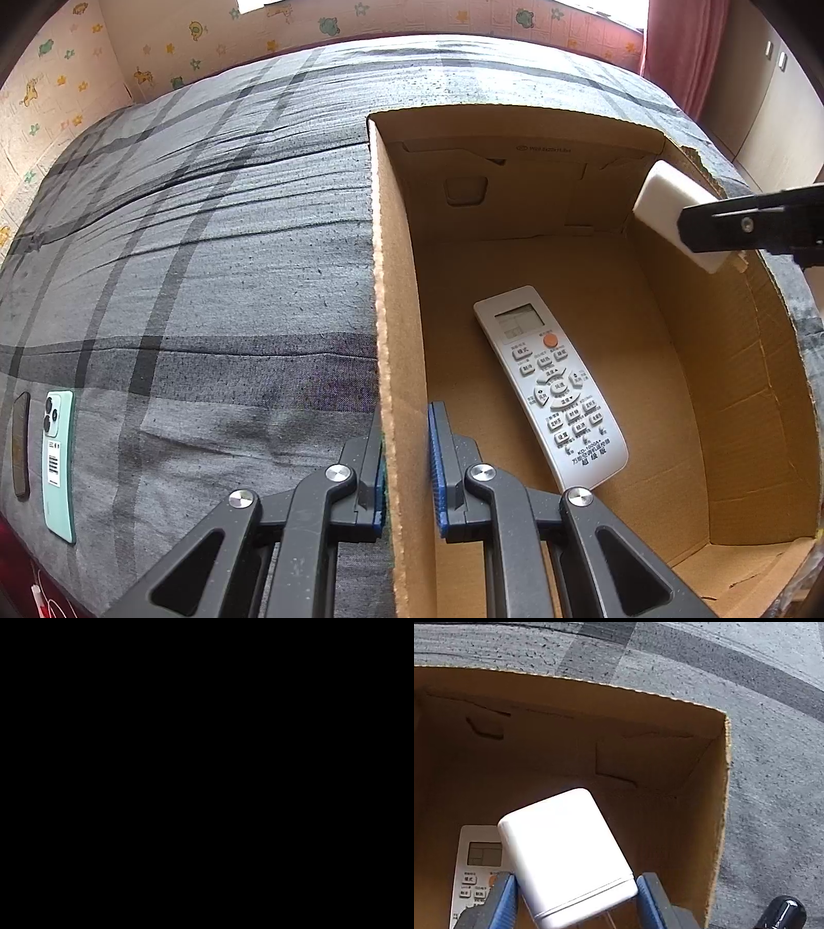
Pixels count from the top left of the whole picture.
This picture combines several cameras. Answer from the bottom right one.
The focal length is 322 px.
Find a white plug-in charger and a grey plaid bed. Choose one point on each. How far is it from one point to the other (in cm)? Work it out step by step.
White plug-in charger: at (566, 858), depth ≈ 11.7 cm
Grey plaid bed: at (793, 671), depth ≈ 31.1 cm
Gap across the image ≈ 32.5 cm
Depth gap = 31.1 − 11.7 = 19.4 cm
Distance = √(gap across the image² + depth gap²) = √(32.5² + 19.4²) = 37.8 cm
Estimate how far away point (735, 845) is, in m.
0.25
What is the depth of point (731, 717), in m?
0.29
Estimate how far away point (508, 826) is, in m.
0.12
